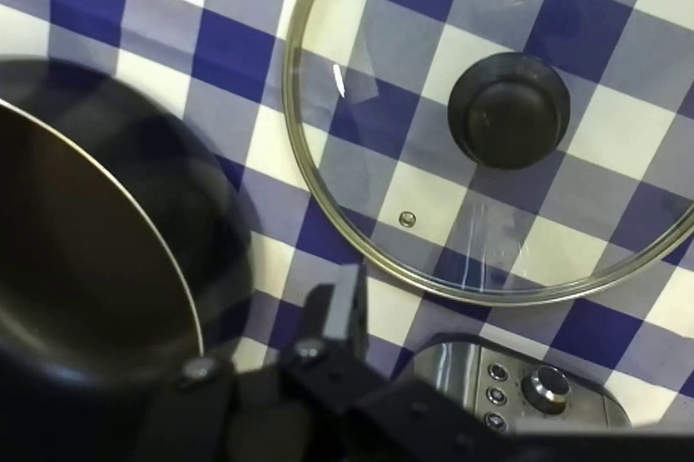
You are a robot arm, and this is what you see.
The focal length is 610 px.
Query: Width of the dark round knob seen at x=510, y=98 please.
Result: The dark round knob seen at x=510, y=98 measures 2.3 inches across.
